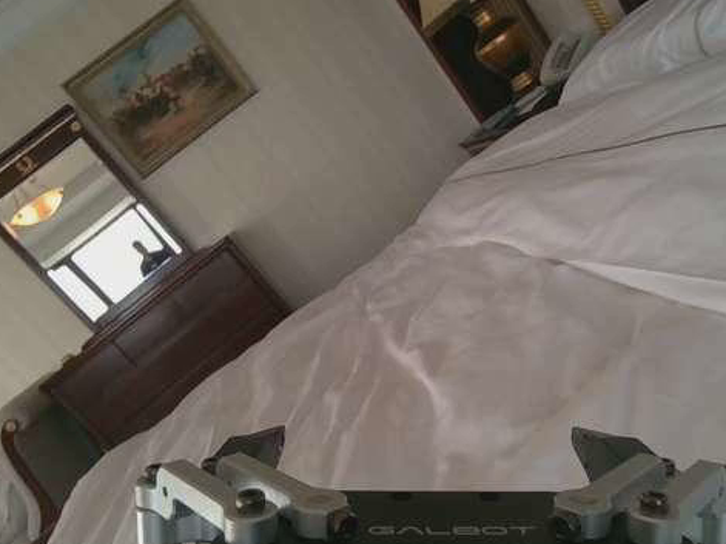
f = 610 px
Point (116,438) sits 119.5 inches from the camera.
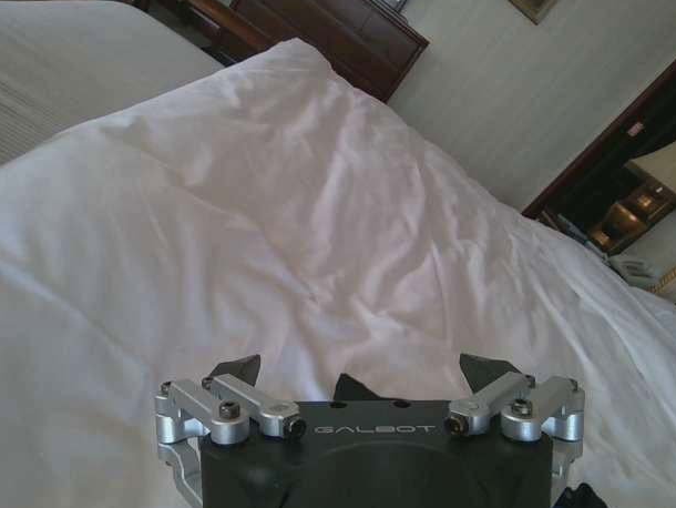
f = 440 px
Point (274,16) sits 107.1 inches from the camera.
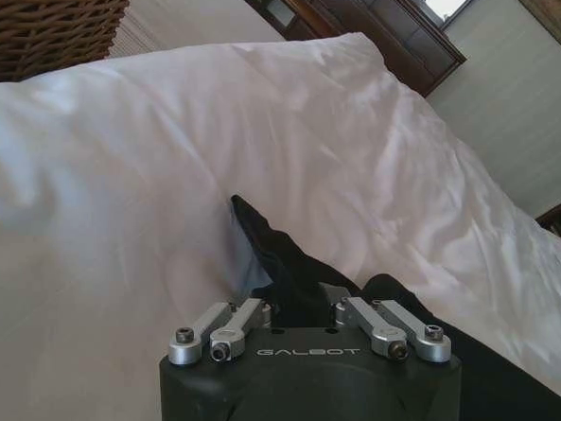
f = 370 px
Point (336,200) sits 14.1 inches from the camera.
